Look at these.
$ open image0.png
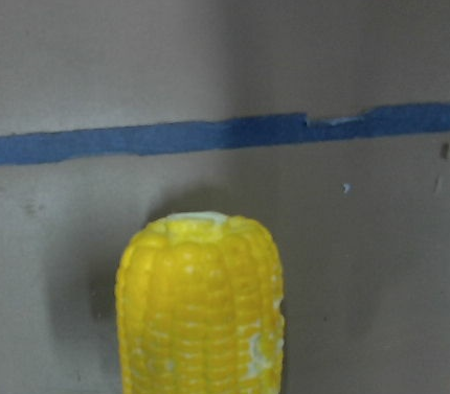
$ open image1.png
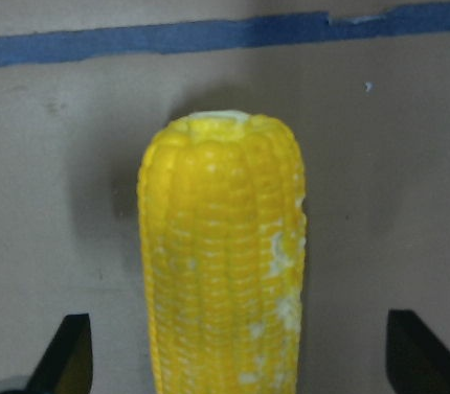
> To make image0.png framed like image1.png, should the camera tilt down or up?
Down
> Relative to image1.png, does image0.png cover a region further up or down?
Up
